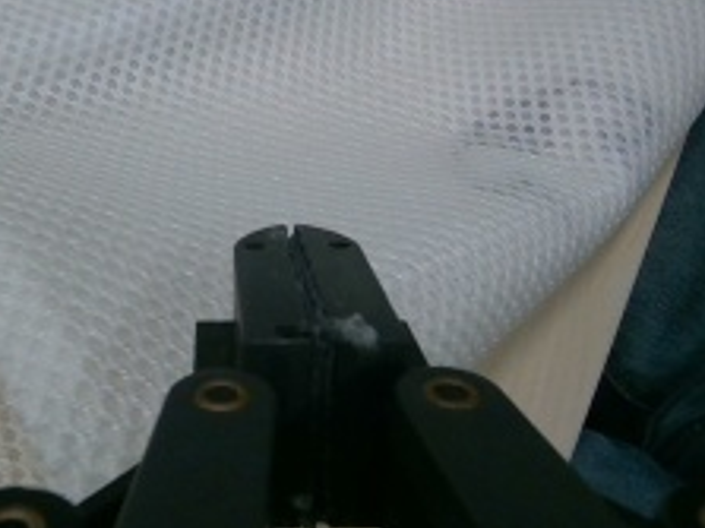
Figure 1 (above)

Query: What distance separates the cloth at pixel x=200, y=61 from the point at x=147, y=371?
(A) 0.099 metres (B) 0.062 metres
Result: (A) 0.099 metres
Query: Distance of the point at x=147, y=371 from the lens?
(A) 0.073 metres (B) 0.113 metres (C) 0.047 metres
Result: (B) 0.113 metres
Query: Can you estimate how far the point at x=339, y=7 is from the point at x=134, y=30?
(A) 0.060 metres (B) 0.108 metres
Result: (A) 0.060 metres
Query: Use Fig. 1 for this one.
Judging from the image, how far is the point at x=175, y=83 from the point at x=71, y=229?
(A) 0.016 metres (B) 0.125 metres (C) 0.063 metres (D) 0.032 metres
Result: (C) 0.063 metres
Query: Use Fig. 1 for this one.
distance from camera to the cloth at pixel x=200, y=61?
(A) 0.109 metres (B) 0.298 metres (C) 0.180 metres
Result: (C) 0.180 metres
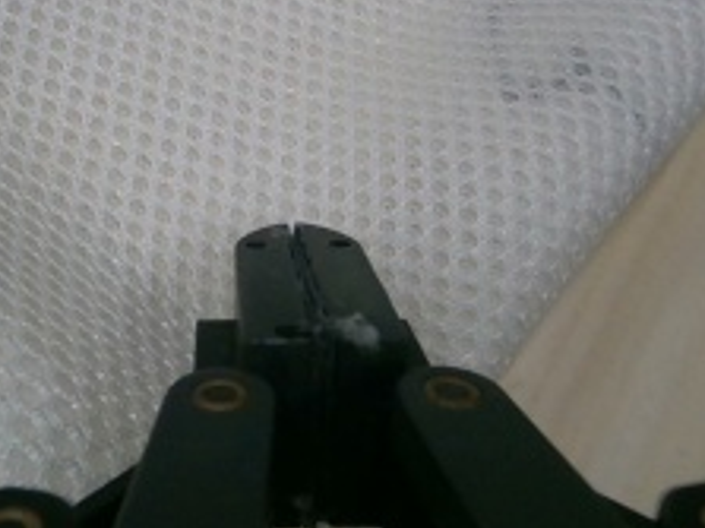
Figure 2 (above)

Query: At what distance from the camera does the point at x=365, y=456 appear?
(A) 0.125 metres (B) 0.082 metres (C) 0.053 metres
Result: (B) 0.082 metres
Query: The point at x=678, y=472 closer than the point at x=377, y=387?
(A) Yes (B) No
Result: (B) No
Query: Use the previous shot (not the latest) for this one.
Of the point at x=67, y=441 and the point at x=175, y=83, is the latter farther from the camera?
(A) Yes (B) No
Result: (A) Yes
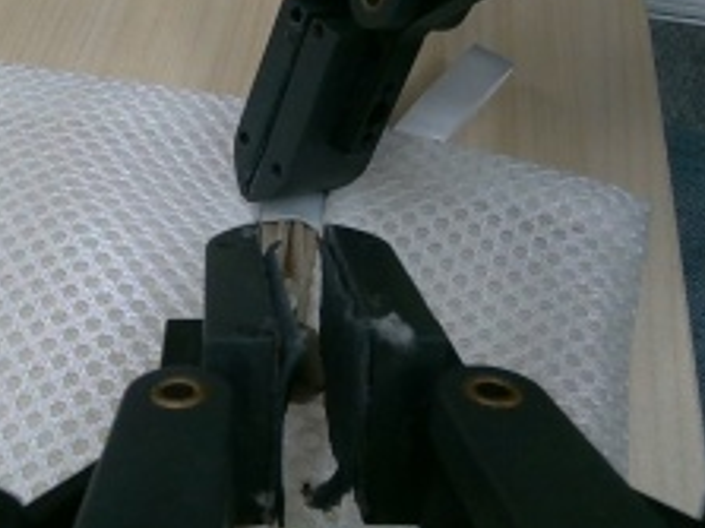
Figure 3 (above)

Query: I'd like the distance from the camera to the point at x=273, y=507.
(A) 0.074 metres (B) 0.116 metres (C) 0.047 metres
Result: (A) 0.074 metres
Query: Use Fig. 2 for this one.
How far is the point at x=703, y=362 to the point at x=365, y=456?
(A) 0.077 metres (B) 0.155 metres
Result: (A) 0.077 metres
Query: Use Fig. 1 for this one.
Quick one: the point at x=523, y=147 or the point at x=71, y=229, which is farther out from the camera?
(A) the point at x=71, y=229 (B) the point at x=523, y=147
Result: (B) the point at x=523, y=147
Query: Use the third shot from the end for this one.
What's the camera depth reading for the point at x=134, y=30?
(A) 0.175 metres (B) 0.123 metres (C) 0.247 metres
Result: (A) 0.175 metres
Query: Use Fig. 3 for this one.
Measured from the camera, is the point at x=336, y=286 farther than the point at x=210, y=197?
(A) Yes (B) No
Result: (B) No
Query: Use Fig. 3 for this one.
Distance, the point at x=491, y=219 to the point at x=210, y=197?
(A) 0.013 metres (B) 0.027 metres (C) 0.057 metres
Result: (C) 0.057 metres
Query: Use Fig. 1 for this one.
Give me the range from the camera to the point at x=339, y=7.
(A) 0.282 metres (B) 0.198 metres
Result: (B) 0.198 metres
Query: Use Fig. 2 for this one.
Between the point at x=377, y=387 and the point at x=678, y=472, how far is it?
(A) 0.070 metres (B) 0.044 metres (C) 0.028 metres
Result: (A) 0.070 metres
